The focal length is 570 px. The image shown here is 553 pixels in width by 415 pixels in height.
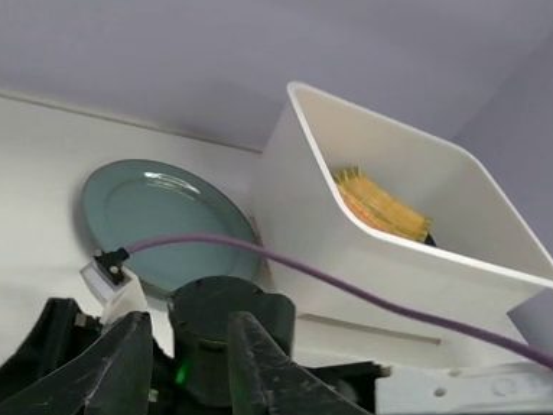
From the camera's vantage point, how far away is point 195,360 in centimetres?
29.5

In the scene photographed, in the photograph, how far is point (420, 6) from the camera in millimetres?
861

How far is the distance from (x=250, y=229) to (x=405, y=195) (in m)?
0.291

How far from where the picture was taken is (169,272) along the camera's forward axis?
594 mm

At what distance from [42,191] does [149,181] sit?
138mm

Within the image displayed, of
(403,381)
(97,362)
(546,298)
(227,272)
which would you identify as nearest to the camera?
(97,362)

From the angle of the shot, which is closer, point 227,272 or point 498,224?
point 227,272

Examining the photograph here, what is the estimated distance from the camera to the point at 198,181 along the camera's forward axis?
0.725 m

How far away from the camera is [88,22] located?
0.688 meters

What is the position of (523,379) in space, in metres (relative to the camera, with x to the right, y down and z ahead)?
(0.134, 0.094, 0.317)

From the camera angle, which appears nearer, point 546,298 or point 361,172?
point 361,172

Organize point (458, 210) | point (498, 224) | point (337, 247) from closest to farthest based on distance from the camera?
point (337, 247) < point (498, 224) < point (458, 210)

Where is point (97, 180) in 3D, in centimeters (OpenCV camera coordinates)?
(-20.4, -3.2, 62.9)

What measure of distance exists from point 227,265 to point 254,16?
0.342 metres

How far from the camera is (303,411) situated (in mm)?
79

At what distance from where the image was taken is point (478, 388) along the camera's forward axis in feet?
1.051

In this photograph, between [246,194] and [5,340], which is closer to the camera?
[5,340]

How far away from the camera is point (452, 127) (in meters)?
1.077

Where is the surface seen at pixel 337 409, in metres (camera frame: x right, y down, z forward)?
(0.009, 0.029, 0.080)

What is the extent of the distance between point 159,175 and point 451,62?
1.742 ft

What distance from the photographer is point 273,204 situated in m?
0.681

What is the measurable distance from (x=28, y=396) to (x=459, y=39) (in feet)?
3.120

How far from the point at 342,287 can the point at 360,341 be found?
13.7 cm
